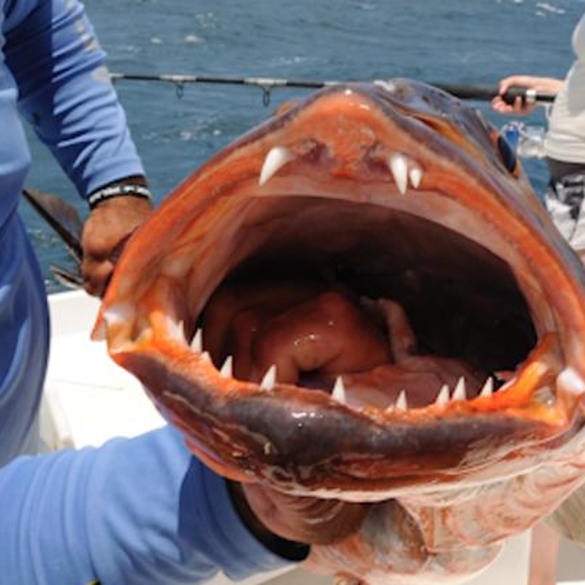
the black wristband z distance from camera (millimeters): 1078
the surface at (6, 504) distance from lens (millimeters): 711
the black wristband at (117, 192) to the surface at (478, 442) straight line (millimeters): 619
